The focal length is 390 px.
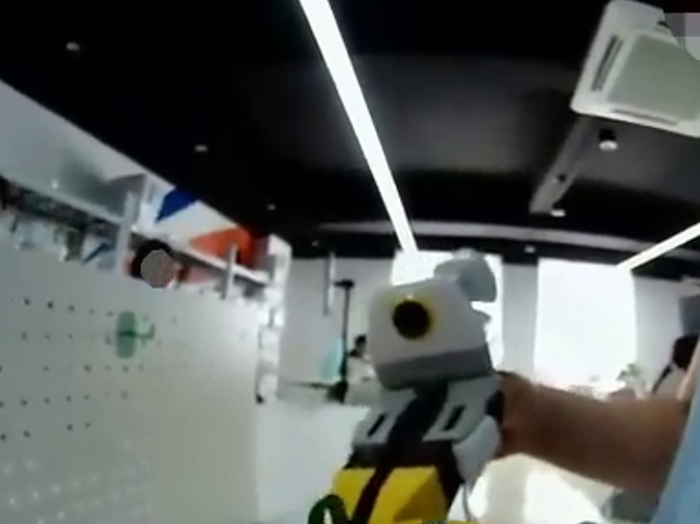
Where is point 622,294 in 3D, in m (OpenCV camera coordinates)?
(4.076, 0.341, 4.852)

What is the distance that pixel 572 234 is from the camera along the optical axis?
4.584 metres

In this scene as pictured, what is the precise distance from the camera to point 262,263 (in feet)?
16.544

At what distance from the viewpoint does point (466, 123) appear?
10.295 feet

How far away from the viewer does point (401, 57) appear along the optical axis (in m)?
2.460

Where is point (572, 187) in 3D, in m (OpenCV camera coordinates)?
(2.394, -0.937, 3.776)

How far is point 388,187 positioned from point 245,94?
163.8cm

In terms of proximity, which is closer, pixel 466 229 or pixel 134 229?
pixel 134 229

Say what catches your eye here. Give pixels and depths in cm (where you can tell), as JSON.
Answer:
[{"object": "green tag", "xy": [132, 331], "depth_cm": 35.9}, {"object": "white perforated mounting plate", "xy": [39, 477]}]

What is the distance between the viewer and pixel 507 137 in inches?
126.94

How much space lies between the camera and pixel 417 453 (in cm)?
15.5

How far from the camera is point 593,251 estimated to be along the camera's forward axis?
519.1 centimetres

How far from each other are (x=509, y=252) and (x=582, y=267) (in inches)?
47.05

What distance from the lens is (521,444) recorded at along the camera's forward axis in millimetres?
253

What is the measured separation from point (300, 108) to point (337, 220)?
8.178ft

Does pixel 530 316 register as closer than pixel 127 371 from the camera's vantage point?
No

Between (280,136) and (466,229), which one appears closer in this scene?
(280,136)

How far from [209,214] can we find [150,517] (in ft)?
14.091
